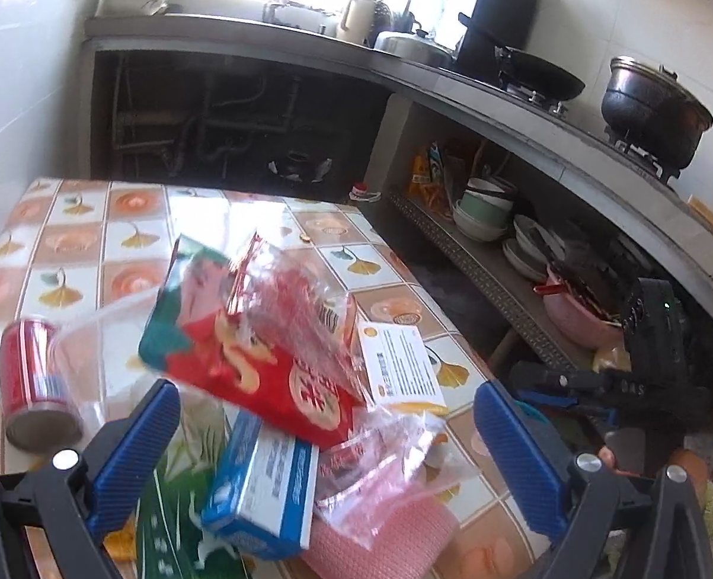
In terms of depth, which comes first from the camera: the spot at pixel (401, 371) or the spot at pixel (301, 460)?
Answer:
the spot at pixel (301, 460)
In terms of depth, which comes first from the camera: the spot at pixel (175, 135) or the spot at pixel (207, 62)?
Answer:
the spot at pixel (207, 62)
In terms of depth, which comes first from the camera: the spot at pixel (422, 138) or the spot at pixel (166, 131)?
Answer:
the spot at pixel (422, 138)
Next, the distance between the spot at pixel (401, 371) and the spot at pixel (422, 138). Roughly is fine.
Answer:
about 98 centimetres
